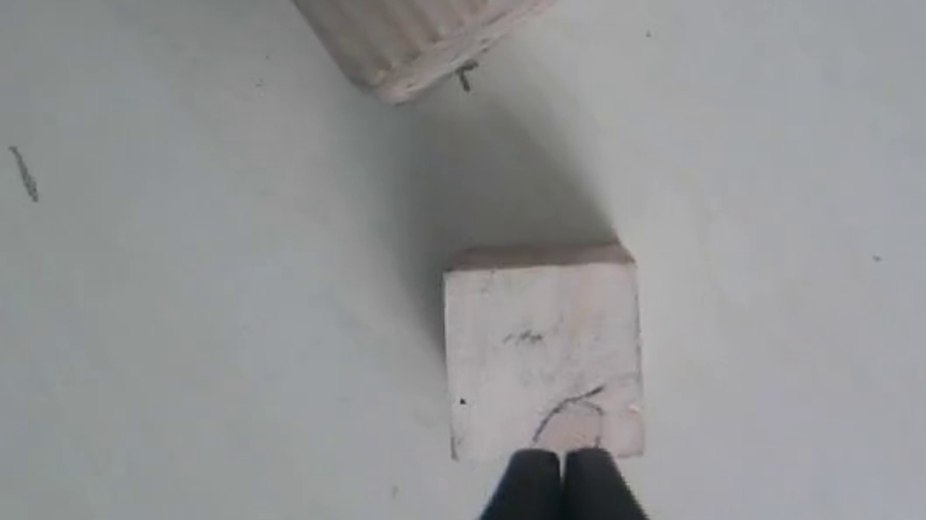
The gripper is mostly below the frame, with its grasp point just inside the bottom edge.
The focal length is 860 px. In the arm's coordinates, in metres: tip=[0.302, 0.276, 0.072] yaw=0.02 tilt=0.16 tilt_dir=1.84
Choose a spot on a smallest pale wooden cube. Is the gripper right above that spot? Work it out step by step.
Smallest pale wooden cube: at (543, 321)
Where the gripper would land: (561, 384)
Error right in the image ~ -0.004 m
Error up in the image ~ 0.013 m
Image right, in the arm's axes = (cos(yaw), sin(yaw)) = (cos(0.02), sin(0.02)) = (1.000, 0.020)
Image up, in the arm's axes = (-sin(yaw), cos(yaw)) = (-0.020, 1.000)
Move = error right * image right + error up * image up = -0.004 * (1.000, 0.020) + 0.013 * (-0.020, 1.000) = (-0.004, 0.013) m
Target = tip + move = (0.302, 0.276) + (-0.004, 0.013) = (0.298, 0.289) m
Length of the move = sqrt((-0.004)**2 + 0.013**2) = 0.014 m
Lined up (within 0.02 m)? 0.014 < 0.02, so yes
